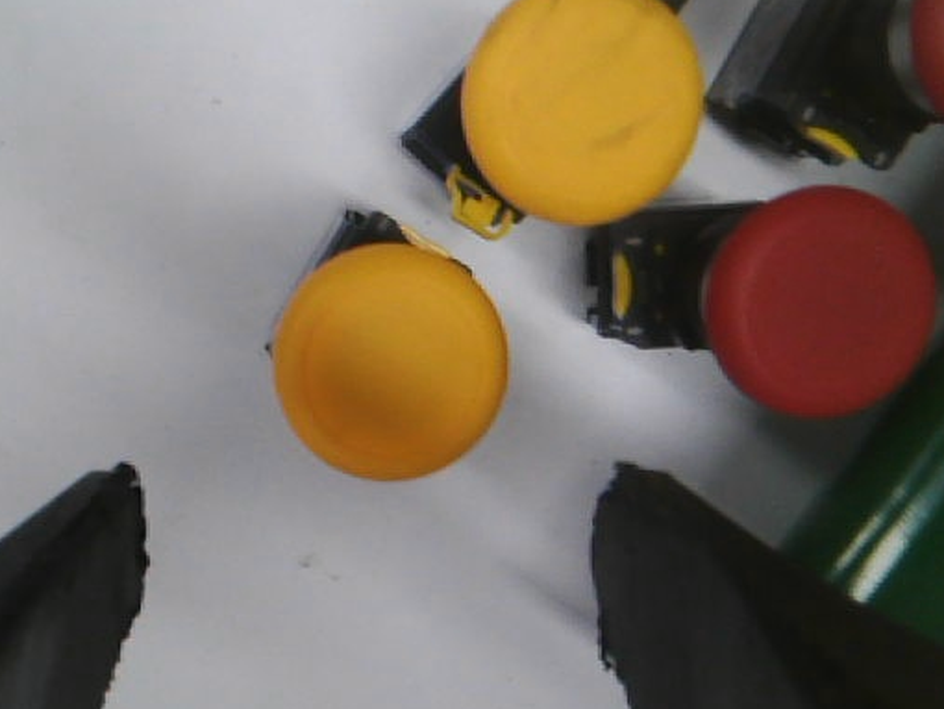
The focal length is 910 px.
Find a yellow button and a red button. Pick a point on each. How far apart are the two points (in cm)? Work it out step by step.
Yellow button: at (391, 343), depth: about 14.4 cm
Red button: at (822, 280), depth: about 14.8 cm
Offset in the image plane: about 7.1 cm
Depth offset = 14.8 - 14.4 = 0.4 cm
Distance = sqrt(offset in the image plane^2 + depth offset^2) = sqrt(7.1^2 + 0.4^2) = 7.1 cm
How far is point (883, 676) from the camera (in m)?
0.070
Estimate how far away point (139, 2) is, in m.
0.205
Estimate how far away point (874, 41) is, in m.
0.165
